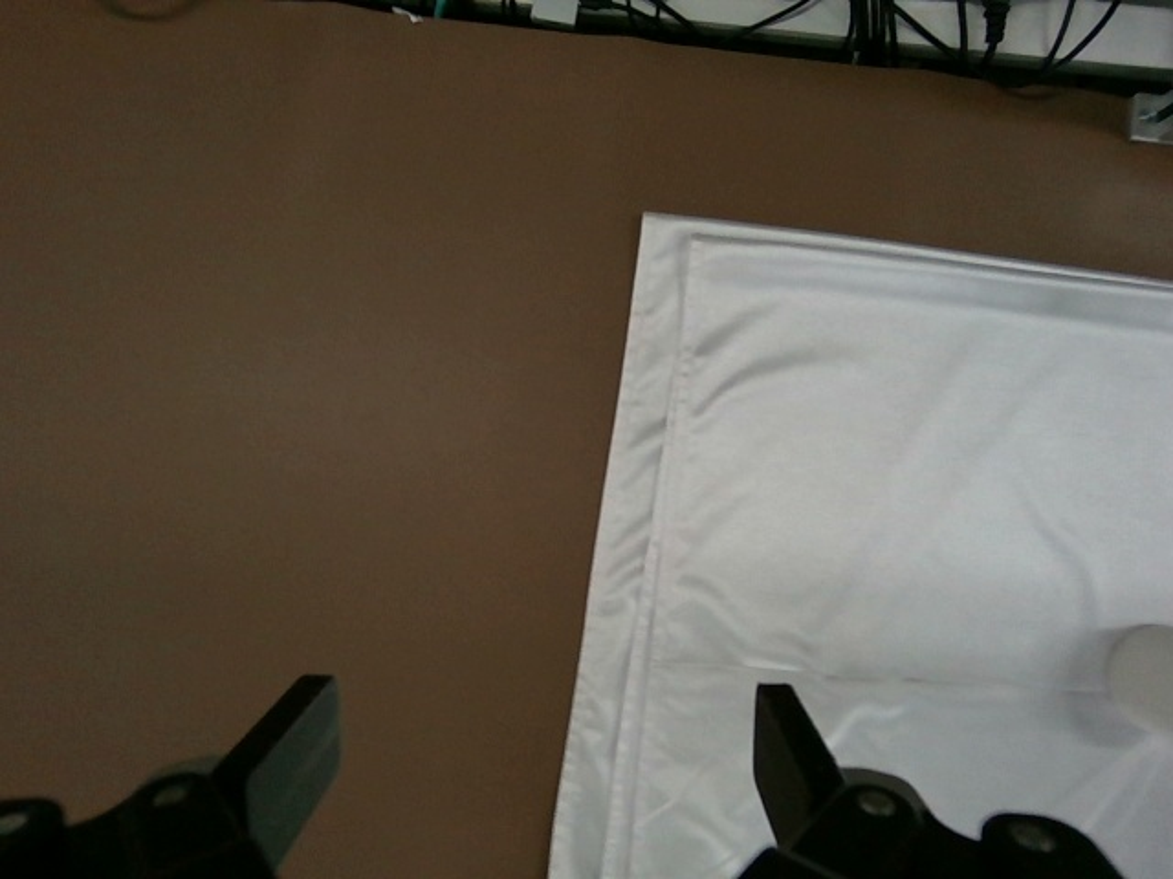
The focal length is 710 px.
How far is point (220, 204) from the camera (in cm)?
60.7
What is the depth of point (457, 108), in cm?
61.0
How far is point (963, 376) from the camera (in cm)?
59.5
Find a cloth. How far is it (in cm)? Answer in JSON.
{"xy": [880, 515], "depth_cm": 59.2}
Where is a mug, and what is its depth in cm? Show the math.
Pixel: (1140, 669)
Edge pixels: (1139, 627), (1139, 726)
Span in pixels = 726 − 627 = 99 px
Actual span ≈ 7.8 cm
Depth = focal length × actual span / span in pixels = 710 × 7.8 / 99 = 55.9 cm
